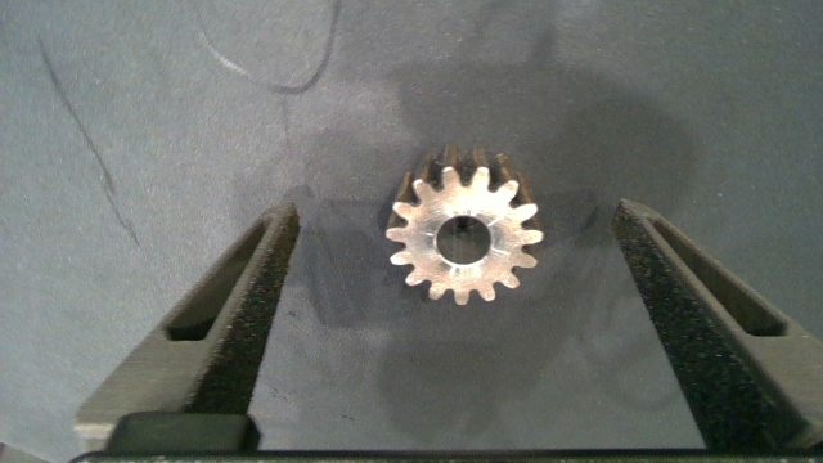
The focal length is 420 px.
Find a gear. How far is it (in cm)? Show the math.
Location: (464, 233)
Opposite edges: (392, 207), (534, 243)
Size in the image = √((534 - 392)² + (243 - 207)²) = 146 px
True size ≈ 3.9 cm
Distance = focal length · true size / size in the image = 420 · 3.9 / 146 = 11.2 cm
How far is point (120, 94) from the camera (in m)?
0.127
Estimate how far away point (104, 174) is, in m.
0.140
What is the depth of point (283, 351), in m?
0.170
